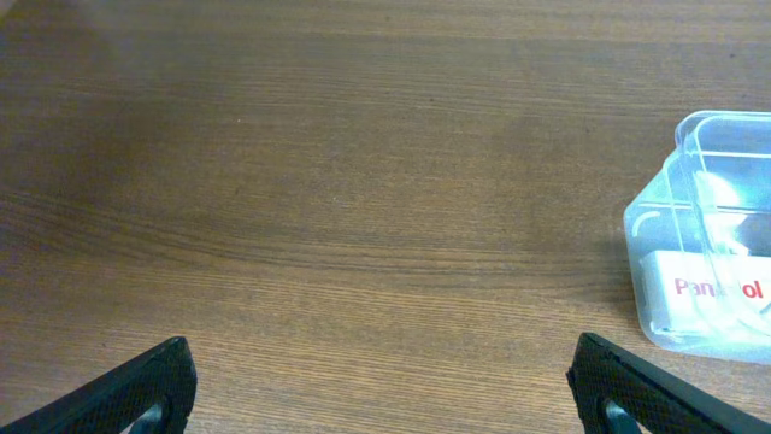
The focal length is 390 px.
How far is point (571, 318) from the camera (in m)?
0.278
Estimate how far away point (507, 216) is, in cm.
31.7
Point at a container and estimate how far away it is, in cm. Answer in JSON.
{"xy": [696, 217], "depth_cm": 21.2}
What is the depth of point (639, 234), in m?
0.296
